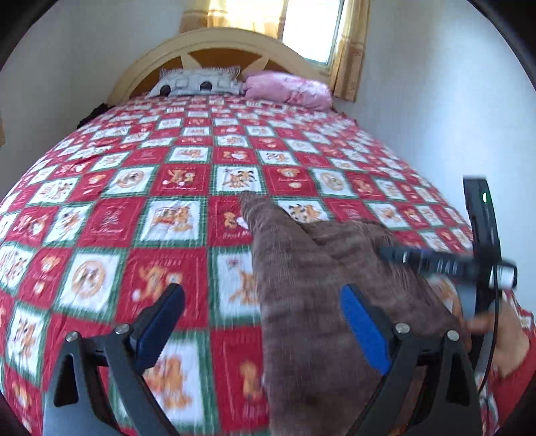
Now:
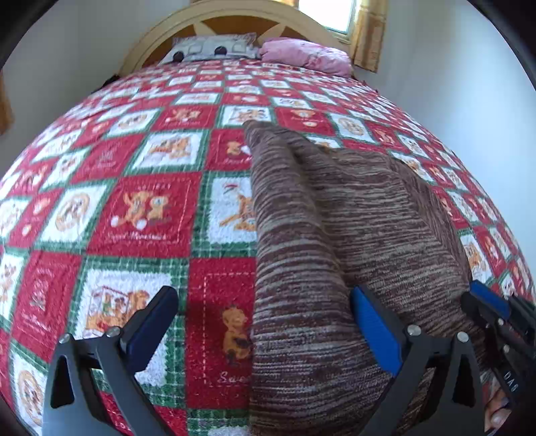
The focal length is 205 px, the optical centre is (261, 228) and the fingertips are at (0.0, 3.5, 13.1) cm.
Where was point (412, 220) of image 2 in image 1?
[380, 285]
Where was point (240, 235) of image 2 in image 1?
[246, 309]
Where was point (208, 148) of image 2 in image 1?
[207, 220]
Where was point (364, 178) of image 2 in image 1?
[341, 253]
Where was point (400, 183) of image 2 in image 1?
[372, 252]
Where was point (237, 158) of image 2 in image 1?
[234, 232]
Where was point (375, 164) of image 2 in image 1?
[350, 233]
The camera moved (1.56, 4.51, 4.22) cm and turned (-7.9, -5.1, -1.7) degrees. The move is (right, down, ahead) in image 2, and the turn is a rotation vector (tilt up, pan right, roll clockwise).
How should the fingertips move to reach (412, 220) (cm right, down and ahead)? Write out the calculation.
In image 1: (380, 285)
Lens distortion: too large to triangulate
Depth: about 13.7 cm
Right of the camera: about 12.5 cm
Down from the camera: about -0.7 cm
Offset = (right, down, depth) - fingertips = (12.5, -0.7, 13.7) - (0.0, 3.5, 13.1) = (12.5, -4.2, 0.6) cm
Is that point where the fingertips would close? no
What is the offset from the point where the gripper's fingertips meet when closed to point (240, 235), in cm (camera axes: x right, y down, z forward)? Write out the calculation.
In image 1: (246, 309)
Lens distortion: too large to triangulate
Depth: about 15.0 cm
Right of the camera = (x - centre x) * depth / focal length = (240 - 261) * 15.0 / 205 = -1.5 cm
Down from the camera = (y - centre y) * depth / focal length = (235 - 228) * 15.0 / 205 = 0.5 cm
Offset = (right, down, depth) - fingertips = (-1.5, 0.5, 15.0) - (0.0, 3.5, 13.1) = (-1.5, -3.0, 1.9) cm
Is that point where the fingertips would close? no
